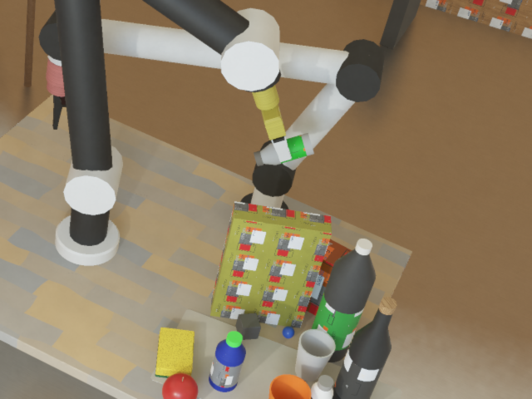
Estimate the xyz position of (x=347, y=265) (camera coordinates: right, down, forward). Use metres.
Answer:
(0.160, 0.129, 1.901)

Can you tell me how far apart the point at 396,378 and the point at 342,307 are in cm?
105.2

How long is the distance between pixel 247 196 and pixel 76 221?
452mm

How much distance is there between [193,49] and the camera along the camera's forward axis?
80.57 inches

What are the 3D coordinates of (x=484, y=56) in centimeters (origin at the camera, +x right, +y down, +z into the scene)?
(100.1, -65.8, 445.8)

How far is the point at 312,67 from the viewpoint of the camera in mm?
2021

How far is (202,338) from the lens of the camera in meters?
2.033

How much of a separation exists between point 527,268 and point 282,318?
1586 mm

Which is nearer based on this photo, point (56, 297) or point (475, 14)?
point (56, 297)

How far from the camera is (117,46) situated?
2.071 metres

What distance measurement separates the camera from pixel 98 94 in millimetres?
1870

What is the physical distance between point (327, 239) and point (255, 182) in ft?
1.123

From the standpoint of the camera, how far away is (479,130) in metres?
3.997

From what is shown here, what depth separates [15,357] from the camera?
2.697 meters

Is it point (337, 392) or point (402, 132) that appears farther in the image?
point (402, 132)

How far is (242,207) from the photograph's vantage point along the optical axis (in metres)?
1.928

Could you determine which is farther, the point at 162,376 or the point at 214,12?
the point at 162,376
